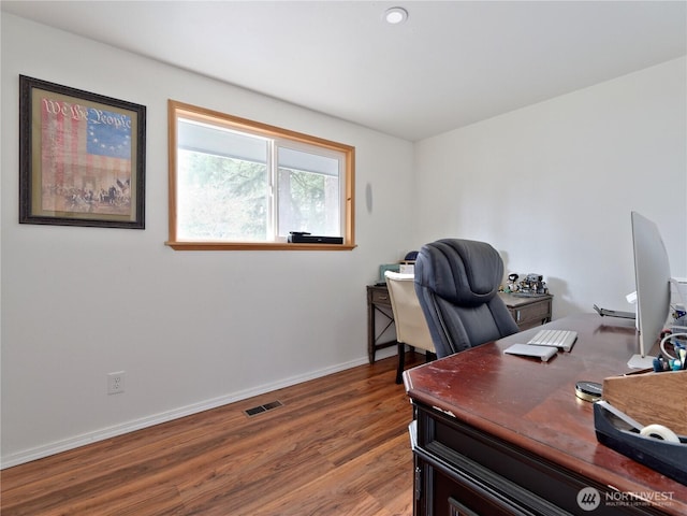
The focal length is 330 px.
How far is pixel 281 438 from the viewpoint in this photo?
6.36ft

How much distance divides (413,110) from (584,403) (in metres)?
2.60

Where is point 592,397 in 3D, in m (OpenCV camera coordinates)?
(0.56, 0.31, 0.74)

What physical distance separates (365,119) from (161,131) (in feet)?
5.54

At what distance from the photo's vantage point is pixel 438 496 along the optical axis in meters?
0.74

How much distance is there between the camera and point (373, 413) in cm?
221

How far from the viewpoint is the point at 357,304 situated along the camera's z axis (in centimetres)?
313

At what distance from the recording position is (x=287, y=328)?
8.78 feet

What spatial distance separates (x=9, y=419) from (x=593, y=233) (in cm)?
373

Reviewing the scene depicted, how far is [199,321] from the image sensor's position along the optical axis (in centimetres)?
227

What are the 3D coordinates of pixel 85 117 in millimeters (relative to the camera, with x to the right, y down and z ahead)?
(-1443, -783, 1849)

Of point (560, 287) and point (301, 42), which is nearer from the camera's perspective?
point (301, 42)

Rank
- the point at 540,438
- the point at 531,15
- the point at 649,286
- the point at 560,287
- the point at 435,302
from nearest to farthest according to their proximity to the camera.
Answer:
1. the point at 540,438
2. the point at 649,286
3. the point at 435,302
4. the point at 531,15
5. the point at 560,287

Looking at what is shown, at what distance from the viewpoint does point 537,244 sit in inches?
107

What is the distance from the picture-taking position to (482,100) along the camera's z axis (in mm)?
2619

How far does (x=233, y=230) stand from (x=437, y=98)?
6.16 feet

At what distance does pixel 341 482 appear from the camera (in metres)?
1.57

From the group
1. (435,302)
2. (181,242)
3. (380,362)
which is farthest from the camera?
(380,362)

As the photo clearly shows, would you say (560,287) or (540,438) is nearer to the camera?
(540,438)

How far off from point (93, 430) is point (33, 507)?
501 millimetres

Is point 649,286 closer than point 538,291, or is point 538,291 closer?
point 649,286

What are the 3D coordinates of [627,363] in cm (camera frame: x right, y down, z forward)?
(86, 32, 101)

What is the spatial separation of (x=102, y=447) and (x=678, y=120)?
393 cm
